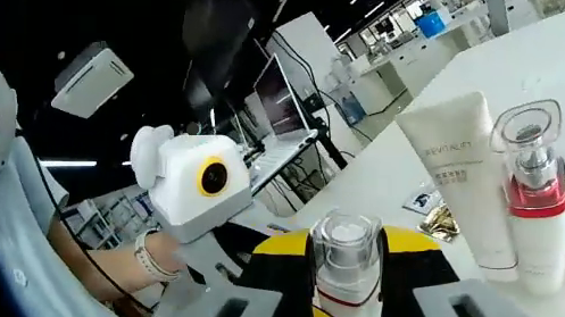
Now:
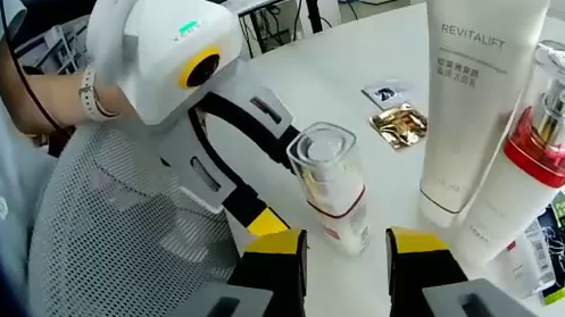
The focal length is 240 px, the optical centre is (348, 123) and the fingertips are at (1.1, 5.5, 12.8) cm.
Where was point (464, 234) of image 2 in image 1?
[526, 278]
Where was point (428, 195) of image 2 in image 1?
[486, 266]
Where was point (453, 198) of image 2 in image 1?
[504, 258]
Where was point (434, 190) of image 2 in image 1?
[488, 260]
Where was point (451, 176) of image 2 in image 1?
[492, 245]
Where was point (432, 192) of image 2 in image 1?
[488, 262]
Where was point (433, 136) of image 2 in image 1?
[463, 226]
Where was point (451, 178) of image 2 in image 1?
[493, 246]
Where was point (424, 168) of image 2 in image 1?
[471, 249]
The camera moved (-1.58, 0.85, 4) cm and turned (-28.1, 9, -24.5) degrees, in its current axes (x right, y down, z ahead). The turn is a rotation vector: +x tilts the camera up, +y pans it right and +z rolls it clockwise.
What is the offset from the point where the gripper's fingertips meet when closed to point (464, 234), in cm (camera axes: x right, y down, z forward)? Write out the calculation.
Same point in image 1: (526, 278)
Lens distortion: too large to triangulate
Estimated depth ≈ 14.2 cm
Right of the camera ≈ 8.2 cm
Down from the camera ≈ 7.8 cm
From the fingertips = (right, down, depth) − fingertips = (8.2, 7.8, 14.2) − (1.1, 5.5, 12.8) = (7.1, 2.3, 1.4) cm
Between the fingers? no
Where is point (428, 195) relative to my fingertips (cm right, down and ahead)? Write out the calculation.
Same point in image 1: (486, 266)
Lens distortion: too large to triangulate
Estimated depth ≈ 17.1 cm
Right of the camera ≈ 6.1 cm
Down from the camera ≈ 5.5 cm
From the fingertips = (right, down, depth) − fingertips = (6.1, 5.5, 17.1) − (1.1, 5.5, 12.8) = (5.0, 0.0, 4.3) cm
Between the fingers? no
